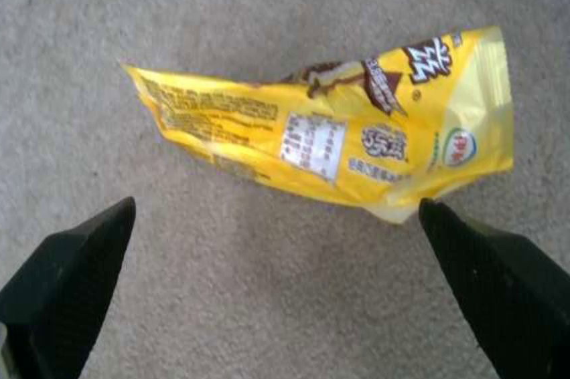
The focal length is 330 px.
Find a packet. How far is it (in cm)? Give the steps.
Pixel: (336, 138)
Opposite edges: (190, 151), (512, 117)
Apparent span = sqrt((512 - 190)**2 + (151 - 117)**2) = 324 px
Actual span ~ 15.5 cm
Depth = focal length * actual span / apparent span = 330 * 15.5 / 324 = 15.8 cm
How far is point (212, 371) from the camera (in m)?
0.179
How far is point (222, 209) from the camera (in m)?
0.200
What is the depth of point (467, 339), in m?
0.150
